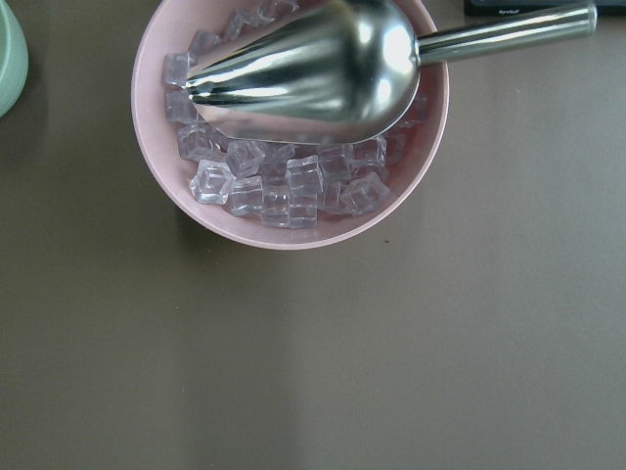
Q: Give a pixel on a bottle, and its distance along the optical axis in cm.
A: not in frame
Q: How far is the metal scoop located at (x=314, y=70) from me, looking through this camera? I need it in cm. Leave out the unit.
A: 26.9
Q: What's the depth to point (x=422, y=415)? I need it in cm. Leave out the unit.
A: 36.7
